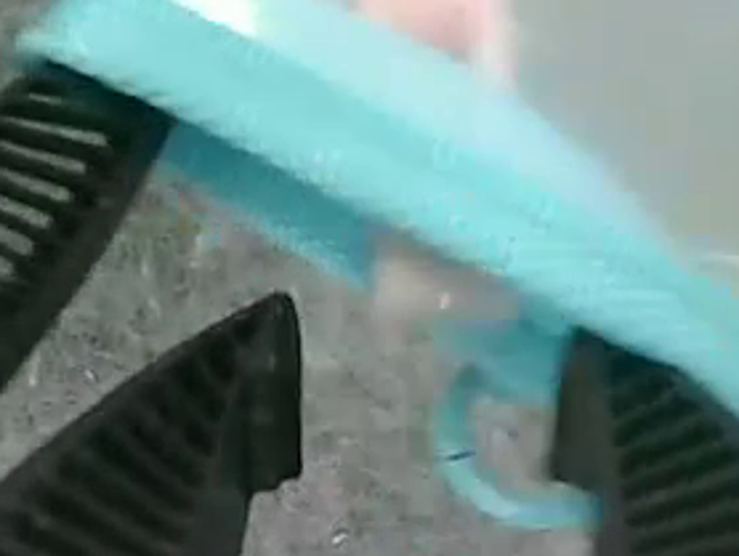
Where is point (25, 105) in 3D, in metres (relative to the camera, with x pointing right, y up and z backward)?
(-0.042, 0.021, -0.148)

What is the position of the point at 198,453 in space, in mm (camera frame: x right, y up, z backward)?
(-15, -16, -111)

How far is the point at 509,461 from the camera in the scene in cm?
25.8

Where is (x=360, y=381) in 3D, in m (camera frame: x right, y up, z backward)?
(-0.002, -0.021, -0.254)

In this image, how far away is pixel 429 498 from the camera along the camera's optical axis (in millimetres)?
262

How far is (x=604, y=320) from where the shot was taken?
128 millimetres

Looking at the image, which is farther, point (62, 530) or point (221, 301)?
point (221, 301)

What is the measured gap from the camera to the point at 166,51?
0.463 feet

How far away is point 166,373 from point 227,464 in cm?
1.1

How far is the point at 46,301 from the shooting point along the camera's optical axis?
145 mm

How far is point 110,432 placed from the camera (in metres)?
0.110

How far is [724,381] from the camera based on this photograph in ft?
0.415

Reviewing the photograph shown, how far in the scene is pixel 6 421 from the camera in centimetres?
25.9

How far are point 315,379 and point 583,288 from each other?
0.132 metres

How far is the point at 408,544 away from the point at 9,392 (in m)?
0.090

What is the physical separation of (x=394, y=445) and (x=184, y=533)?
0.520 ft

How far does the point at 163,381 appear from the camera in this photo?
0.117 meters

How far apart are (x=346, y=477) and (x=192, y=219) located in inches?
2.55
